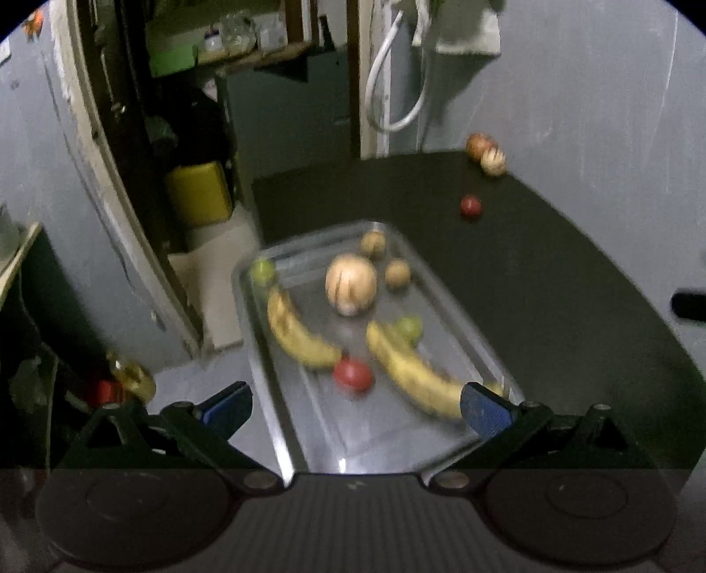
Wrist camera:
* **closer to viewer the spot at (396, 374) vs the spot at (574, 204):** spot at (396, 374)
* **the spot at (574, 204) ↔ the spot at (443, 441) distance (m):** 0.456
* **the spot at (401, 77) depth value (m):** 0.687
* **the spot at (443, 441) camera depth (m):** 0.248
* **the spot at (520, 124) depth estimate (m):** 0.489
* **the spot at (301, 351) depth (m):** 0.279
